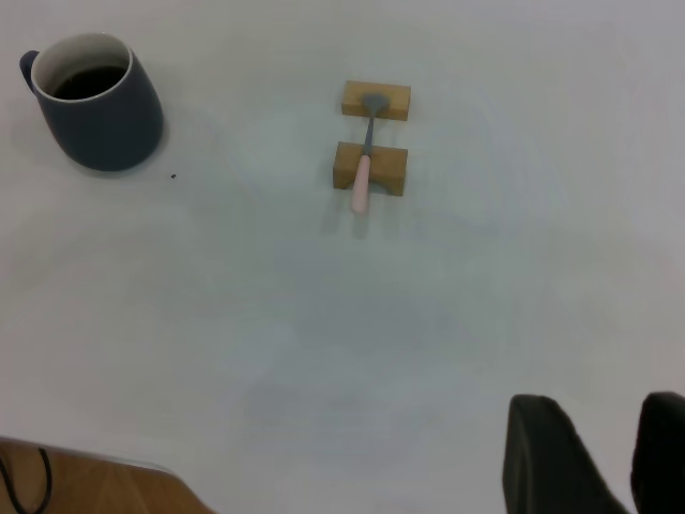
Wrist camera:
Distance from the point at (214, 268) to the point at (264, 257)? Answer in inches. about 1.7 in
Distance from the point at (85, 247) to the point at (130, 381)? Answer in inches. about 5.1 in
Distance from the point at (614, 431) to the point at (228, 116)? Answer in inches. about 16.7 in
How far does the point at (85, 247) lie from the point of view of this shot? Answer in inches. about 21.4 in
